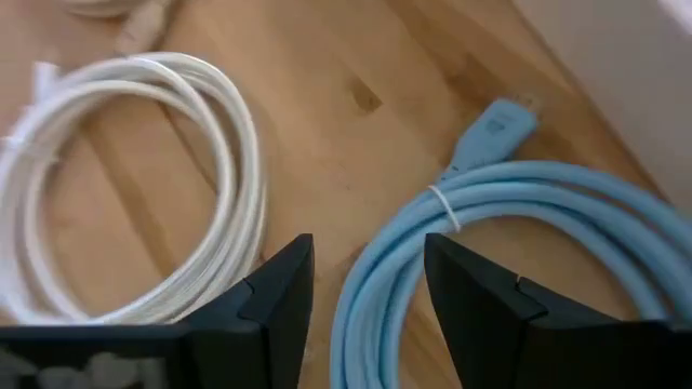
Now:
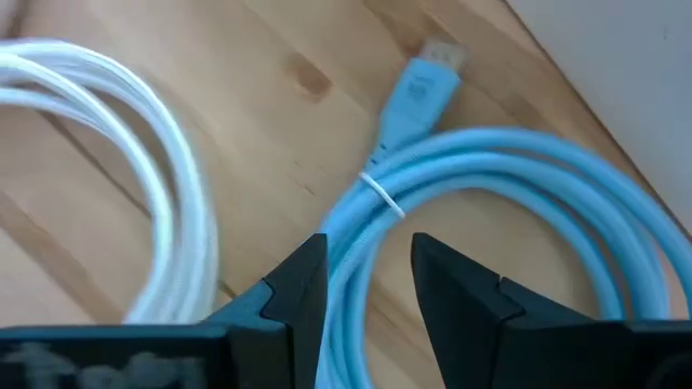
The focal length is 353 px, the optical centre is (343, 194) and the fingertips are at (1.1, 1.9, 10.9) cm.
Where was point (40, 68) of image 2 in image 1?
[168, 71]
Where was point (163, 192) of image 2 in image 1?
[230, 173]
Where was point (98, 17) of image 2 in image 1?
[214, 40]
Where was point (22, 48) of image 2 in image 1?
[159, 57]
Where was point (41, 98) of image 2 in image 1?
[162, 92]
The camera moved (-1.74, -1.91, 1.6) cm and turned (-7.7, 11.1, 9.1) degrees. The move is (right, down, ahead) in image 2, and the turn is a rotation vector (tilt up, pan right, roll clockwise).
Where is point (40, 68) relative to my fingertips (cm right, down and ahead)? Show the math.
In image 1: (168, 71)
Lens distortion: small
Corrected for the turn = (168, 71) rotated by (7.7, -11.1, -9.1) degrees = (32, 35)
Parallax in y = 35 − 68 = -33 px
Pixels from centre = 35 − 194 = -159 px
Depth = (focal length × move down − pixels from centre × move ahead) / parallax = (353 × (-1.91) − (-159) × 1.6) / (-33) = (-674.23 − (-254.4)) / (-33) = -419.83 / (-33) = 12.7 cm
Right of the camera ≈ -11.1 cm
Down from the camera ≈ -4.6 cm
Offset = (right, down, depth) − fingertips = (-11.1, -4.6, 12.7) − (1.1, 1.9, 10.9) = (-12.2, -6.5, 1.8) cm
Is that point where the fingertips would close? no
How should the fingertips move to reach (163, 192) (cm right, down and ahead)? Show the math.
In image 1: (230, 173)
Lens distortion: small
Corrected for the turn = (230, 173) rotated by (7.7, -11.1, -9.1) degrees = (140, 147)
Parallax in y = 147 − 192 = -45 px
Pixels from centre = 147 − 194 = -47 px
Depth = (focal length × move down − pixels from centre × move ahead) / parallax = (353 × (-1.91) − (-47) × 1.6) / (-45) = (-674.23 − (-75.2)) / (-45) = -599.03 / (-45) = 13.3 cm
Right of the camera = (x − centre x) × depth / focal length = (163 − 343) × 13.3 / 353 = -6.8 cm
Down from the camera = (y − centre y) × depth / focal length = (192 − 194) × 13.3 / 353 = -0.1 cm
Offset = (right, down, depth) − fingertips = (-6.8, -0.1, 13.3) − (1.1, 1.9, 10.9) = (-7.9, -2.0, 2.4) cm
Is that point where the fingertips would close? no
